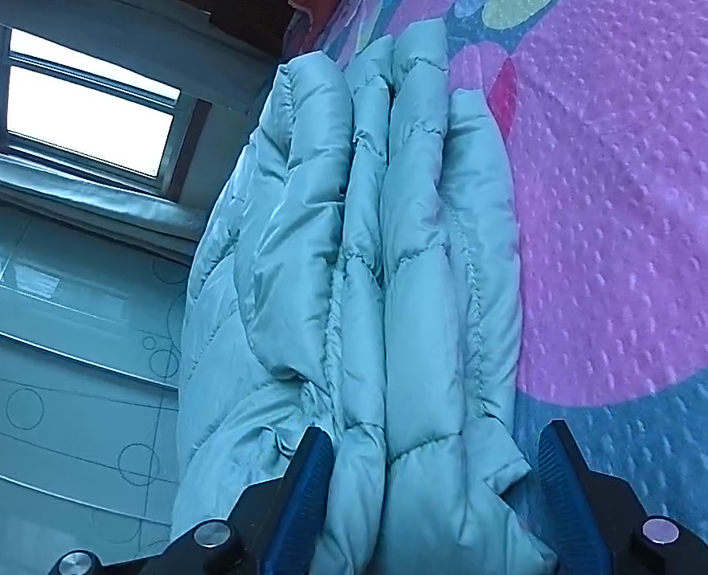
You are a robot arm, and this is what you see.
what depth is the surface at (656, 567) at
0.058 m

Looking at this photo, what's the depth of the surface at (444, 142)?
0.187 m

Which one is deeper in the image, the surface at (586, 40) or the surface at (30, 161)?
the surface at (30, 161)

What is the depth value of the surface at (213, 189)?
2.323 m

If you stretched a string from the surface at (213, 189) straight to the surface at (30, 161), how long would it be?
1.081 m

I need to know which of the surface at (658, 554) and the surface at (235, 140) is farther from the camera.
the surface at (235, 140)

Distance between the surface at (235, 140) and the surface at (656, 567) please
2.229 m

